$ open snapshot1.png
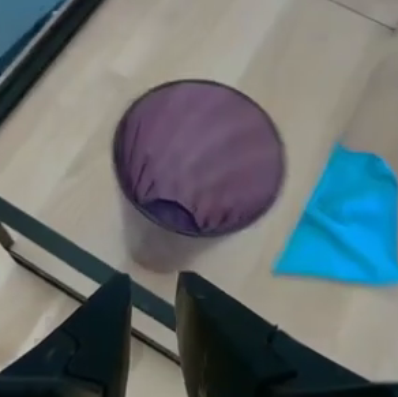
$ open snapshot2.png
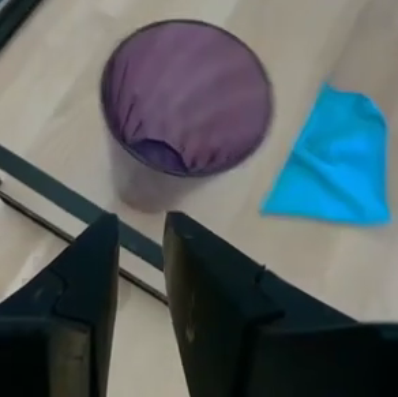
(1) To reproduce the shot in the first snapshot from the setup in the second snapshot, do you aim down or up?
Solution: up
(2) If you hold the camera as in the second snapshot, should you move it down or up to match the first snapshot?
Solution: up
